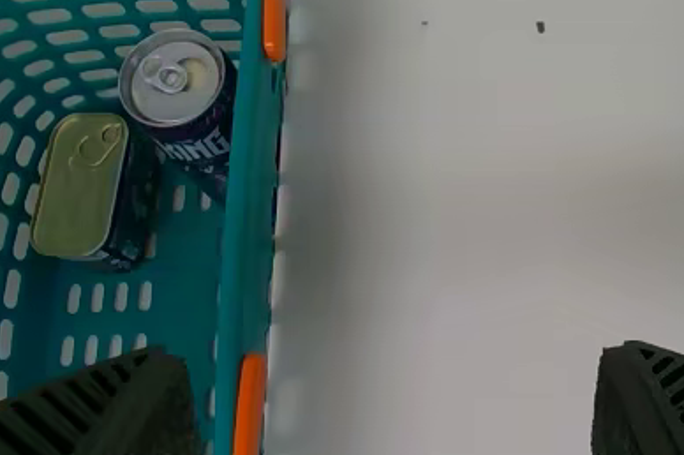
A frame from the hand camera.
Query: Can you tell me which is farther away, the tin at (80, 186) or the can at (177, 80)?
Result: The tin, by depth.
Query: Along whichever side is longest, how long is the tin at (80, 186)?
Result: 10.2 centimeters.
